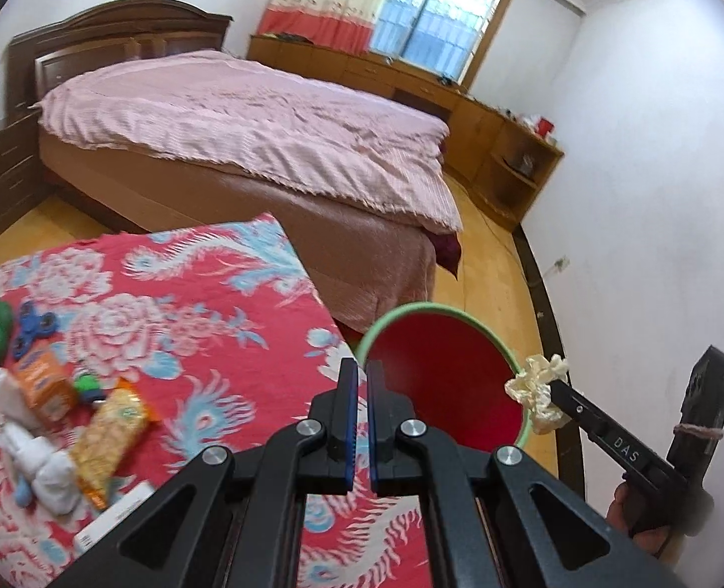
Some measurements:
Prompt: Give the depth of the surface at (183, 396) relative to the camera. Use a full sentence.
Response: The distance from the camera to the surface at (183, 396) is 21.7cm.

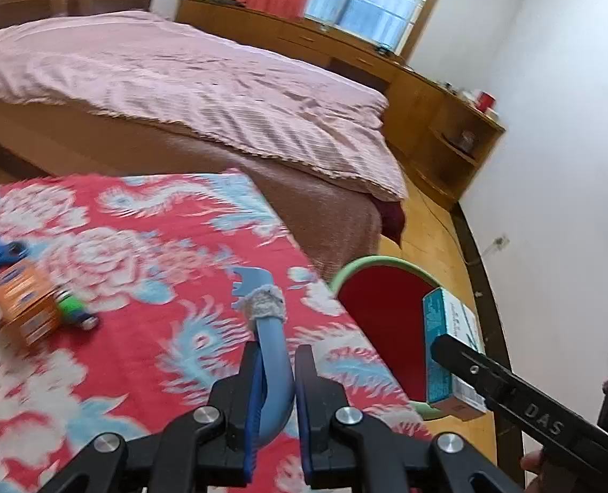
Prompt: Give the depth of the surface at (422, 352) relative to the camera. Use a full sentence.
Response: The distance from the camera to the surface at (422, 352) is 51.9cm.

